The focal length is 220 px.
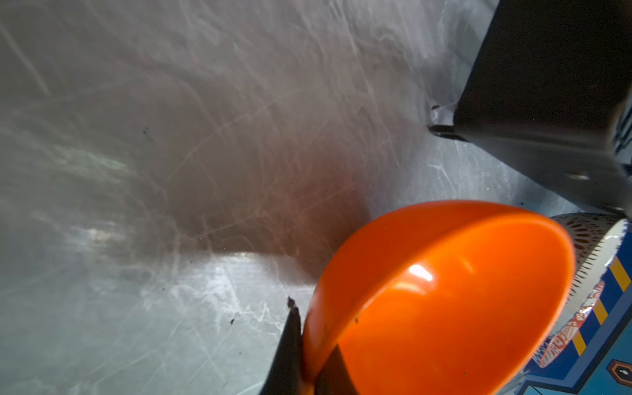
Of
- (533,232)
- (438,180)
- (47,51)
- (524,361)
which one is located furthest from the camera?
(438,180)

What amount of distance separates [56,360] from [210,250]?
0.07 m

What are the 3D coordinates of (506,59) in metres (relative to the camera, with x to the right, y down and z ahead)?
(0.082, -0.051, 0.091)

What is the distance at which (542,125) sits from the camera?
0.08 metres

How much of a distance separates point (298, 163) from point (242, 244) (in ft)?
0.15

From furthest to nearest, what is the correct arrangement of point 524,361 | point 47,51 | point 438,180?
point 438,180 → point 524,361 → point 47,51

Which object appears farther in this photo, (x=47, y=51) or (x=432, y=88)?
(x=432, y=88)

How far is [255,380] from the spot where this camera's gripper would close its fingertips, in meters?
0.08

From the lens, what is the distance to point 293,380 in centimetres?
5.7

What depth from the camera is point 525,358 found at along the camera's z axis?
0.350 feet

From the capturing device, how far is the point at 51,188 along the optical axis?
71 mm

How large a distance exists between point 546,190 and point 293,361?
320mm

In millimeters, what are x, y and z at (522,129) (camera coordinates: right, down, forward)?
(83, -23, 86)

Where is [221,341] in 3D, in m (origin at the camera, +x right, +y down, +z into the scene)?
(-0.047, 0.075, 0.121)

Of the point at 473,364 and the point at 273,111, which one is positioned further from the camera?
the point at 473,364

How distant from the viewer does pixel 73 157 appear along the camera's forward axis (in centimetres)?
7.1

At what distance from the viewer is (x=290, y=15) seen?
0.08m

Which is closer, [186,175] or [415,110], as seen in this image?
[186,175]

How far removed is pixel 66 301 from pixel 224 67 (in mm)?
102

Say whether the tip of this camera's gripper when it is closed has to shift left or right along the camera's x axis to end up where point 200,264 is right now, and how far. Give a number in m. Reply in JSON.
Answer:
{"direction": "left", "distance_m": 0.048}

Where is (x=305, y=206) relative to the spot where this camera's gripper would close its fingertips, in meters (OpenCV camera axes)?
(-0.001, -0.045, 0.021)

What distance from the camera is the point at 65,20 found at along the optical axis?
0.06 meters

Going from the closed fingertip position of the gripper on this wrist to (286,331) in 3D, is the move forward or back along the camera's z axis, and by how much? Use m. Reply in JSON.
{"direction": "back", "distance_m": 0.021}

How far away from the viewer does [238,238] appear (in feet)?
0.34

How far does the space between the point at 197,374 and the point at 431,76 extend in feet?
0.66

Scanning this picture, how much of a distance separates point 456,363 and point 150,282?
0.513 ft

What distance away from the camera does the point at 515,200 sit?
21.7cm
